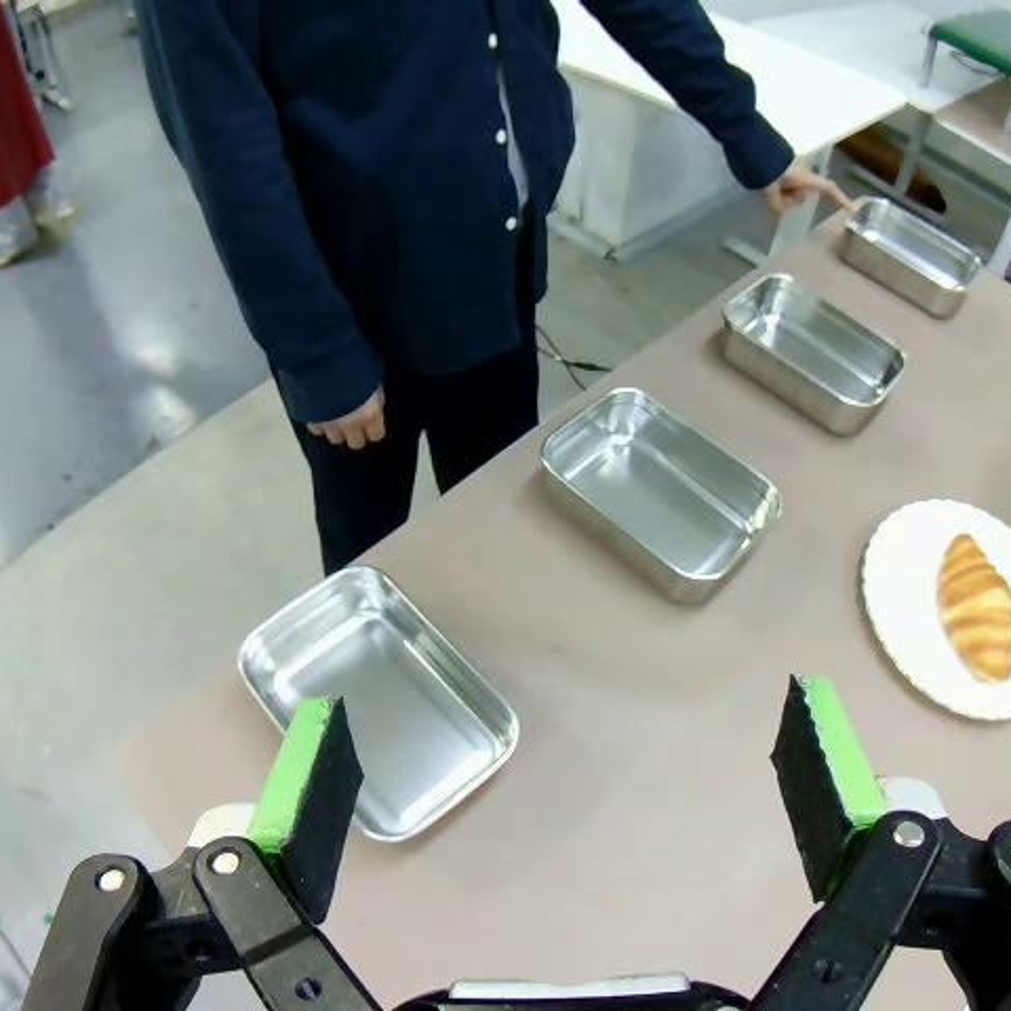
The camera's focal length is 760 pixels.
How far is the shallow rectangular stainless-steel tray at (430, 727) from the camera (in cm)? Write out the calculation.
True size ≈ 19.3 cm
Edges: (297, 598), (461, 799)
Apparent size = √((461 − 297)² + (799 − 598)²) = 259 px
Distance = focal length × true size ÷ apparent size = 760 × 19.3 ÷ 259 = 56.6 cm
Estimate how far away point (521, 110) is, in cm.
59.3
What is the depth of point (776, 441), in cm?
73.6
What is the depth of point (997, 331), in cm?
87.4
